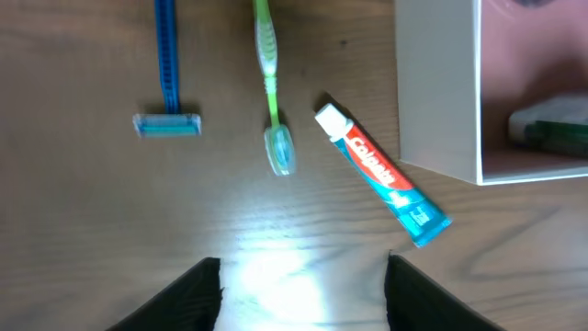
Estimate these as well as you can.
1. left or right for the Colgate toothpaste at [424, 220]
right
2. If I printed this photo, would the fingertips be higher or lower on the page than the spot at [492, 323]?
higher
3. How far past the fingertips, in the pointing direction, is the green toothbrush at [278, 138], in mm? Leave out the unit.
128
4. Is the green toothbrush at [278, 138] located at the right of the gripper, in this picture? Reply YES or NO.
NO
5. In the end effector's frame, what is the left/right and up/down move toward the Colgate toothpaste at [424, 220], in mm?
105 right, then 74 down
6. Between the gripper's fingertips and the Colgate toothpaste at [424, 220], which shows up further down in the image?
the gripper's fingertips
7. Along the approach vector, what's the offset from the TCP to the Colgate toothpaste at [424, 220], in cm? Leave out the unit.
12.8
